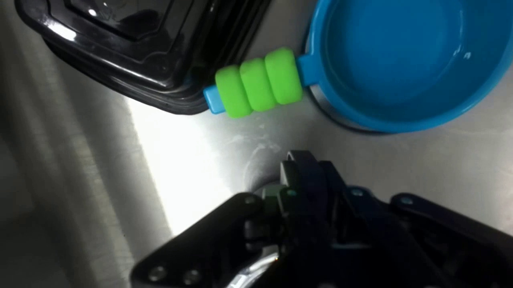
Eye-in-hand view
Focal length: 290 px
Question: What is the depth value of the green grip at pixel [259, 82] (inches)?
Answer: 7.1 inches, roughly.

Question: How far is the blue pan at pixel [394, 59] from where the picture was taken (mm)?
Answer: About 209 millimeters from the camera.

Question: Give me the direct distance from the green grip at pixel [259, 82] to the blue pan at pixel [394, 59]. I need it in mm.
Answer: The distance is about 104 millimeters.

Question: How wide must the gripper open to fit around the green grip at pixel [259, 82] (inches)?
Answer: Close to 1.3 inches.

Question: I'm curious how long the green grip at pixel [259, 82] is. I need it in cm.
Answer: Best guess, 4.9 centimeters.

